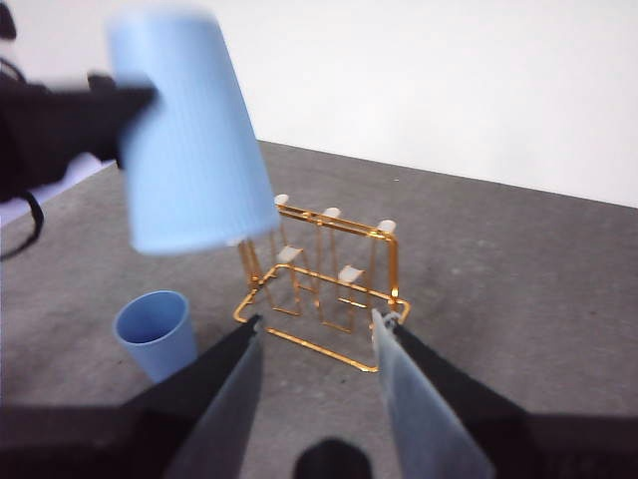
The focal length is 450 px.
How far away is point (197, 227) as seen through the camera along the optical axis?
25.5cm

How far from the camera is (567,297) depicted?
625mm

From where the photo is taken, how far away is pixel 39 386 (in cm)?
57.1

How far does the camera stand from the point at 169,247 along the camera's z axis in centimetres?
25.6

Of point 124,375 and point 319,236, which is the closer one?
point 124,375

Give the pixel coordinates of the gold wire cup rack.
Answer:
(324, 279)

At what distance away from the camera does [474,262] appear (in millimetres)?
694

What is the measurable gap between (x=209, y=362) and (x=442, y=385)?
0.160ft

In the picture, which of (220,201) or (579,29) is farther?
(579,29)

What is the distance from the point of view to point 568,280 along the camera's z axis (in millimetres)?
651

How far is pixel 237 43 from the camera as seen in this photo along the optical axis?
95.1 centimetres

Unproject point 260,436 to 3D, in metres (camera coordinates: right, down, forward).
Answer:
(-0.074, 0.221, 0.501)

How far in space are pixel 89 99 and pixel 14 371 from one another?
517 millimetres

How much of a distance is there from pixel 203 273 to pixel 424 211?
0.397 metres

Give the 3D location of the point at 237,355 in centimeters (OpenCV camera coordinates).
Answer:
(-2.0, 2.6, 10.0)

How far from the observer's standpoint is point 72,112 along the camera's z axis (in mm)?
239

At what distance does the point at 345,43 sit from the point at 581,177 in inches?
19.25
